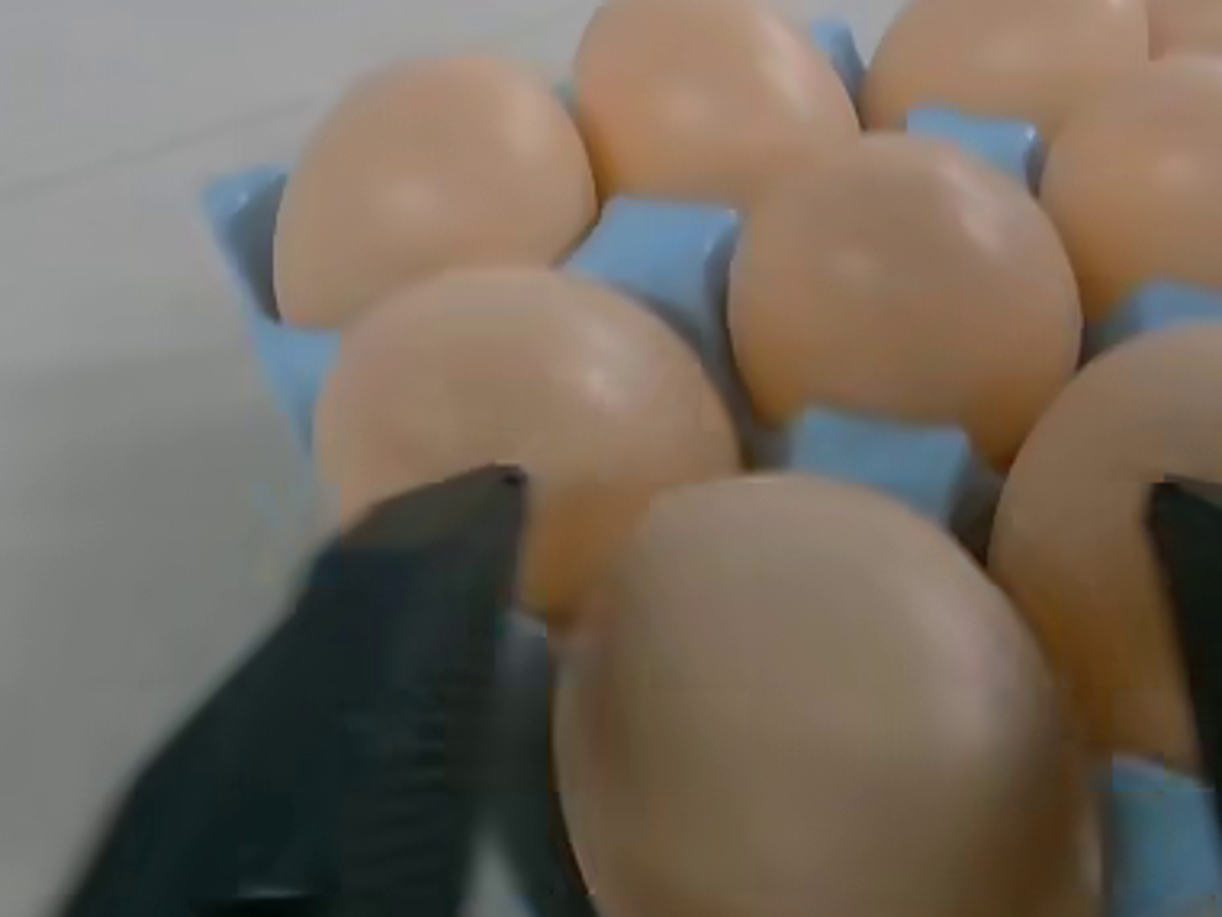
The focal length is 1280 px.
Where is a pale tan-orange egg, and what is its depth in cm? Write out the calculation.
Location: (442, 165)
Edges: (277, 223), (576, 132)
Apparent size = √((576 - 277)² + (223 - 132)²) = 313 px
Physical size ≈ 3.9 cm
Depth = focal length × physical size / apparent size = 1280 × 3.9 / 313 = 15.9 cm
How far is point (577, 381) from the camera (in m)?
0.12
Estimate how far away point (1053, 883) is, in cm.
9.1
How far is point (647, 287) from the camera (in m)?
0.15
